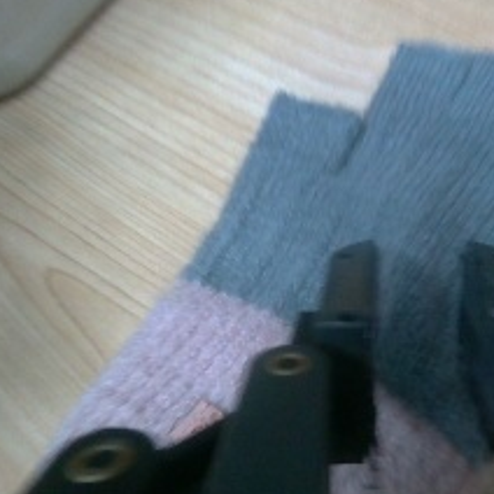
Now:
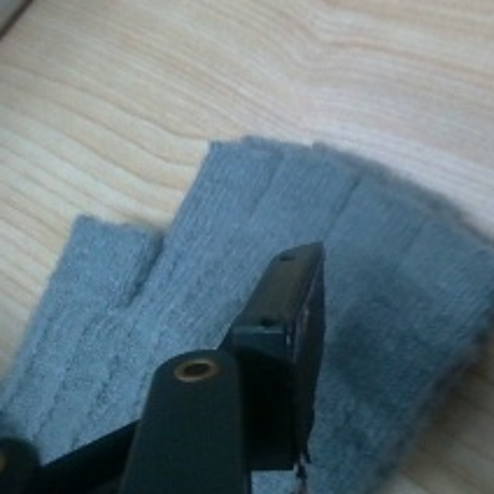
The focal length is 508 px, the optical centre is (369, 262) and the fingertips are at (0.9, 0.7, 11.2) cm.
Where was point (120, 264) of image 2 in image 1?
[329, 135]
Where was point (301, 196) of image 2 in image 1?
out of view
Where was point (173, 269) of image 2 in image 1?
[381, 143]
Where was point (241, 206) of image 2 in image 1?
[440, 95]
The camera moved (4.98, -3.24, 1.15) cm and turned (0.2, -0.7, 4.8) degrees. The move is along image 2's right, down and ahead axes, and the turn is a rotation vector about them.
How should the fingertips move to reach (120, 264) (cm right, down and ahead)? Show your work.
Match in image 1: (329, 135)
Lens distortion: small
Without the rotation = (329, 135) rotated by (-0.2, 0.7, -4.8) degrees = (325, 141)
Shift in x = 325 − 120 = 205 px
Pixels from centre = 325 − 369 = -44 px
Depth = (focal length × move right − pixels from centre × move ahead) ÷ shift = (508 × 4.98 − (-44) × 1.15) ÷ 205 = (2529.84 − (-50.6)) ÷ 205 = 2580.44 ÷ 205 = 12.6 cm
Right of the camera = (x − centre x) × depth ÷ focal length = (120 − 369) × 12.6 ÷ 508 = -6.2 cm
Down from the camera = (y − centre y) × depth ÷ focal length = (264 − 262) × 12.6 ÷ 508 = 0.0 cm
From the fingertips = (right, down, depth) − fingertips = (-6.2, 0.0, 12.6) − (0.9, 0.7, 11.2) = (-7.1, -0.7, 1.4) cm
Is that point where the fingertips would close? no
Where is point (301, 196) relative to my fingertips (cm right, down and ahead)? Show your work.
Match in image 1: out of view, so can't triangulate
Depth ≈ 12.9 cm
Right of the camera = (x − centre x) × depth ÷ focal length = (301 − 369) × 12.9 ÷ 508 = -1.7 cm
Down from the camera = (y − centre y) × depth ÷ focal length = (196 − 262) × 12.9 ÷ 508 = -1.7 cm
From the fingertips = (right, down, depth) − fingertips = (-1.7, -1.7, 12.9) − (0.9, 0.7, 11.2) = (-2.6, -2.4, 1.7) cm
Is that point where the fingertips would close? no
